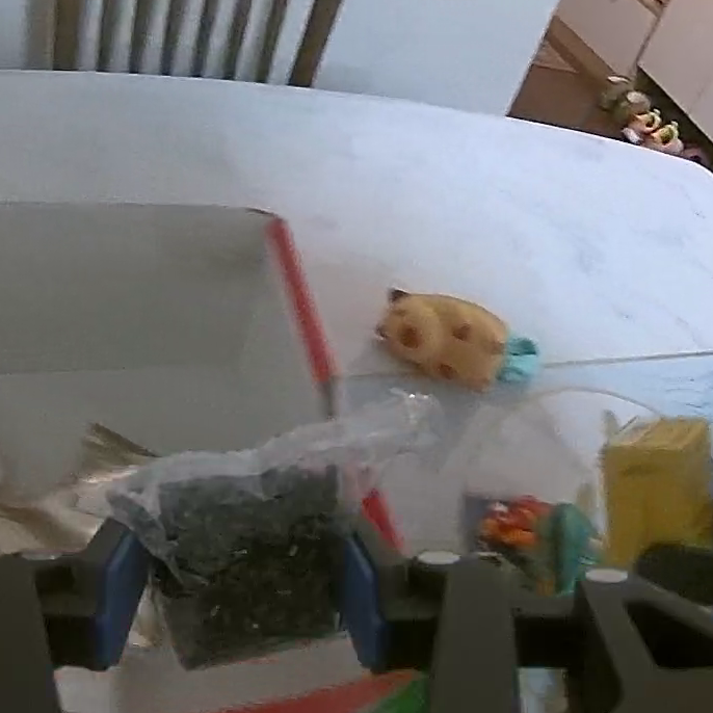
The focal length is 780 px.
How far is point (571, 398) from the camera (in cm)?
47.2
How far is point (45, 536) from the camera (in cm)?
30.2
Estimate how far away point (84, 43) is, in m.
1.119
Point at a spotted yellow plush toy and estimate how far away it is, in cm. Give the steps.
Position in the image: (449, 339)
Endpoints: (446, 381), (470, 302)
Size in the image = √((470 - 446)² + (381 - 302)²) = 83 px
Real size ≈ 4.7 cm
Distance = focal length × real size / size in the image = 780 × 4.7 / 83 = 44.2 cm
